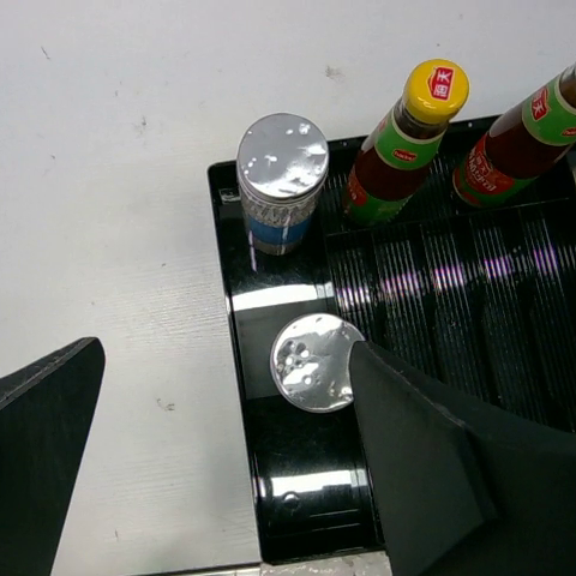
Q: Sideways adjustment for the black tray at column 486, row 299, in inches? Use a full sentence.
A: With respect to the gripper tips, the lateral displacement of the black tray at column 486, row 299 is 8.6 inches right.
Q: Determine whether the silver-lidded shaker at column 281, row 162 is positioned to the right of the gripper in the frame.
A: Yep.
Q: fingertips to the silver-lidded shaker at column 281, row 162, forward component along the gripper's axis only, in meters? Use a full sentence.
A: In the gripper's forward direction, the gap from the tips to the silver-lidded shaker at column 281, row 162 measures 0.167 meters.
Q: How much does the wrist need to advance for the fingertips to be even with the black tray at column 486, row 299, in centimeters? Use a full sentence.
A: The axial distance from the jaws to the black tray at column 486, row 299 is 18.0 centimeters.
